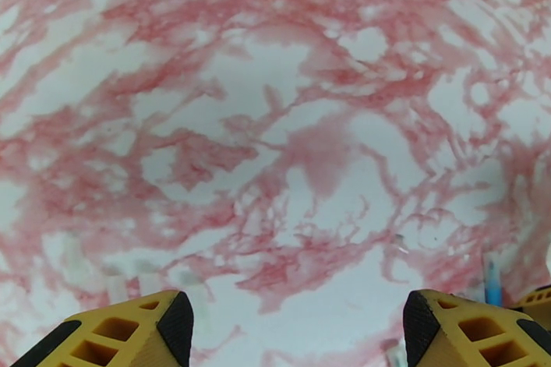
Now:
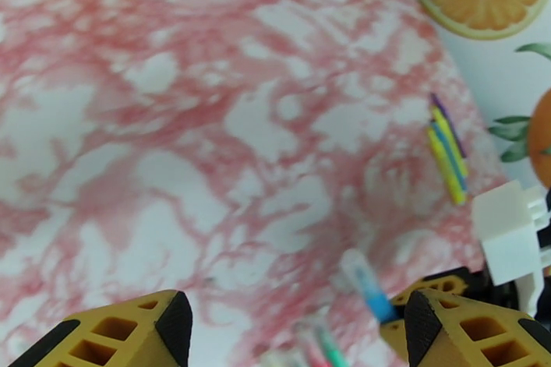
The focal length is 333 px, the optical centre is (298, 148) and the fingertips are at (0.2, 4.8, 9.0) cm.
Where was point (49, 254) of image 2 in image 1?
[247, 190]
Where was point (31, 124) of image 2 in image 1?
[242, 71]
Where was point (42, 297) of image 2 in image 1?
[228, 230]
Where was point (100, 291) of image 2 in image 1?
[293, 231]
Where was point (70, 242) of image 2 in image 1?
[273, 182]
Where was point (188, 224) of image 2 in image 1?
[389, 182]
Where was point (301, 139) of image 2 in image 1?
[489, 125]
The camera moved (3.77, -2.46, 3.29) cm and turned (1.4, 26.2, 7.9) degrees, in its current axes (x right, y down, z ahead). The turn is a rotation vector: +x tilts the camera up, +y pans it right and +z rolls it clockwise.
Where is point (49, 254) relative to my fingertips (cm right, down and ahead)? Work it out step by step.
In image 1: (247, 190)
Lens distortion: too large to triangulate
Estimated depth ~ 16.5 cm
Right of the camera ~ -17.0 cm
Down from the camera ~ 7.3 cm
From the fingertips = (right, down, depth) - fingertips = (-17.0, 7.3, 16.5) - (0.2, 4.8, 9.0) = (-17.2, 2.5, 7.5) cm
Between the fingers? no
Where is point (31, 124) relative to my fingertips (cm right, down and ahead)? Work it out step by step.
In image 1: (242, 71)
Lens distortion: too large to triangulate
Estimated depth ~ 18.5 cm
Right of the camera ~ -20.3 cm
Down from the camera ~ -1.8 cm
From the fingertips = (right, down, depth) - fingertips = (-20.3, -1.8, 18.5) - (0.2, 4.8, 9.0) = (-20.5, -6.6, 9.5) cm
Between the fingers? no
